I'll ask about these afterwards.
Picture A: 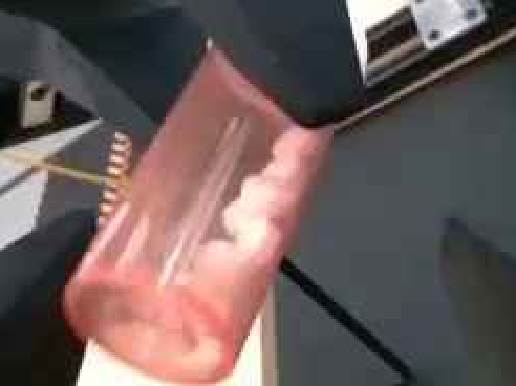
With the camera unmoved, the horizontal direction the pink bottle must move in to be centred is right.
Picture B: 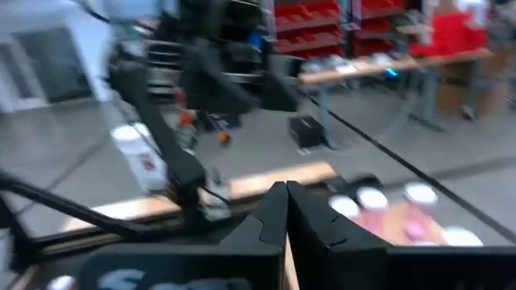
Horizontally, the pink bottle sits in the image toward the right.
